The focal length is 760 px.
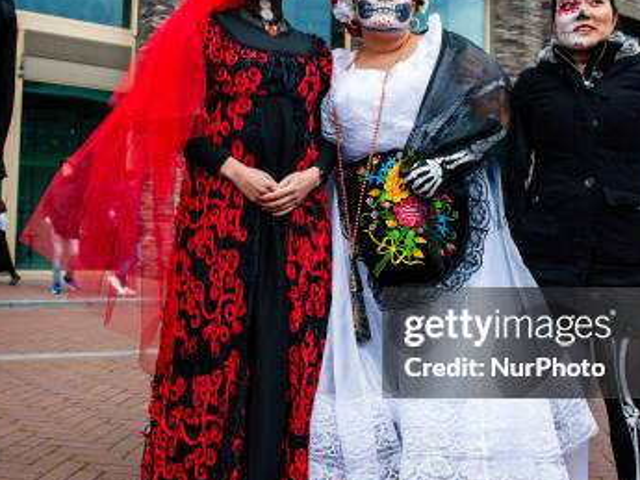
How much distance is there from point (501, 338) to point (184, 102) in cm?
142

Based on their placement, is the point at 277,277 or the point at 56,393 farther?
the point at 56,393

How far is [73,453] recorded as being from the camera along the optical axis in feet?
12.2

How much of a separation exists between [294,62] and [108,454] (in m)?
2.17

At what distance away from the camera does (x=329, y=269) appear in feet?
9.32

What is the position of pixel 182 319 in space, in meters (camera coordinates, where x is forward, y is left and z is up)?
(2.71, 0.49, -0.28)

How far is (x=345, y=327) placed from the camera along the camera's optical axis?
2.82 meters

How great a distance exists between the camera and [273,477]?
2651 millimetres

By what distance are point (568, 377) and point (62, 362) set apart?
14.8ft

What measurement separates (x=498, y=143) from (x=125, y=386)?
3.55m

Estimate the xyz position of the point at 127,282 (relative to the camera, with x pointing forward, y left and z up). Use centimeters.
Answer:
(296, 76, -17)

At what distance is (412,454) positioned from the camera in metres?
2.62

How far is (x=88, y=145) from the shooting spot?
9.43 feet

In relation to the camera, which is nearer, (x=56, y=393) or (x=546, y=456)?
(x=546, y=456)

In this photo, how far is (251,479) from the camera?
2.64 meters

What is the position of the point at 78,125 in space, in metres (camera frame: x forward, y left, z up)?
(14.34, 4.61, 2.20)

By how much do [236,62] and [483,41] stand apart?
18397 mm

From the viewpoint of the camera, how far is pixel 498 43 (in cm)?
2000

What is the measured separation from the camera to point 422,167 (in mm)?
2717

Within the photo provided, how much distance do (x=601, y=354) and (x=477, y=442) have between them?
60cm

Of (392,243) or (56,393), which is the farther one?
(56,393)
